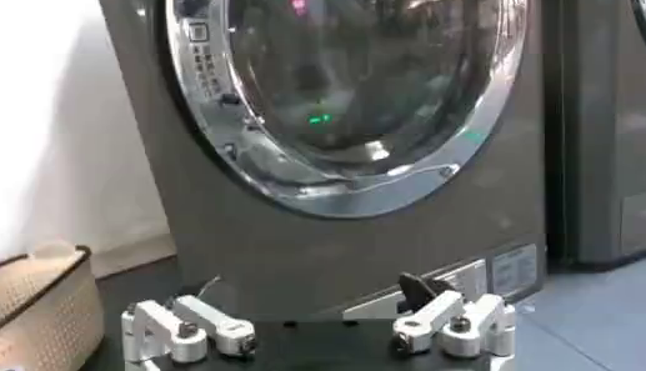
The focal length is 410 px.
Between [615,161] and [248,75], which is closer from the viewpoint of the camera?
[248,75]

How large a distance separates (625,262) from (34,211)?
1561 mm

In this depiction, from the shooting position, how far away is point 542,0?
2.543 feet

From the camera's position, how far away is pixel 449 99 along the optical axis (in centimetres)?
68.9

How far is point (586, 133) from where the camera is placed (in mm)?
803

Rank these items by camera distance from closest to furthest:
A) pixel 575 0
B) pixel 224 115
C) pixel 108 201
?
pixel 224 115
pixel 575 0
pixel 108 201

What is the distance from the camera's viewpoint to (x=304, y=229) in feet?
2.100

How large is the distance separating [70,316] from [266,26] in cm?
72.6

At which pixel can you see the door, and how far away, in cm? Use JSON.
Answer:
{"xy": [331, 68], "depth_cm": 63.7}

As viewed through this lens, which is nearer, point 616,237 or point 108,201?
point 616,237

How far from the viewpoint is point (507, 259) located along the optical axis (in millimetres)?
800

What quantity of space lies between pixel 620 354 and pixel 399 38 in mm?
585

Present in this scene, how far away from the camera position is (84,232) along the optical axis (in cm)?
129.8

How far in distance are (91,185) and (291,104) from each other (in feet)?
3.191

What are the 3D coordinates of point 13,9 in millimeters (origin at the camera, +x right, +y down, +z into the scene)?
(-881, -502, 1111)

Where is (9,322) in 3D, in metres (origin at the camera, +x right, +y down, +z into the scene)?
(-0.552, 0.242, 0.683)

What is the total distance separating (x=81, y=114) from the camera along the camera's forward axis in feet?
4.054

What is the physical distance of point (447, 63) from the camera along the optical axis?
0.686 m
